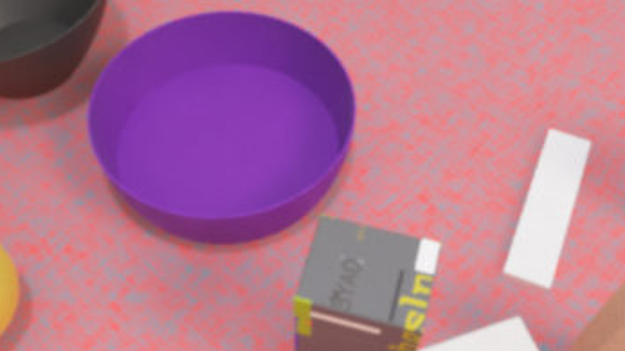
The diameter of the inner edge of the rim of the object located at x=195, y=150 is 14.5 cm.
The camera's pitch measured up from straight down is 35 deg.
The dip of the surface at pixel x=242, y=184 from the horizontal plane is 0 deg.
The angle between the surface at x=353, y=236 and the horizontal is 0 deg.
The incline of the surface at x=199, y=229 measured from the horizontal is 81 deg.
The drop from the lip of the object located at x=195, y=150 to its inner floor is 3.8 cm.
